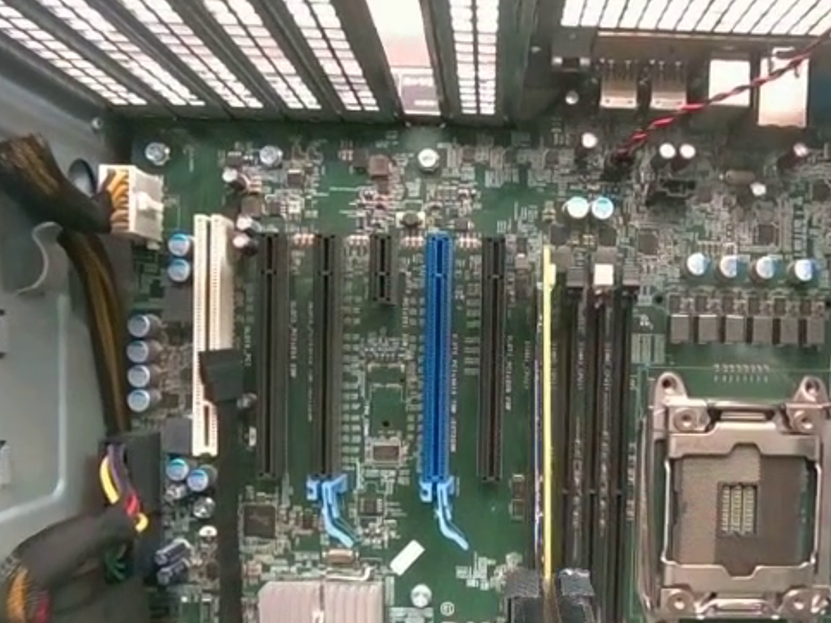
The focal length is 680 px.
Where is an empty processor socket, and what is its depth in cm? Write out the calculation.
Position in the image: (738, 505)
Edges: (733, 618), (738, 403)
Apparent span = sqrt((738 - 733)**2 + (618 - 403)**2) = 215 px
True span ~ 8.3 cm
Distance from the camera = focal length * true span / apparent span = 680 * 8.3 / 215 = 26.3 cm
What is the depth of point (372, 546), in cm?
25.8
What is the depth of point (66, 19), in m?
0.173
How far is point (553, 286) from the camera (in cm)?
24.4
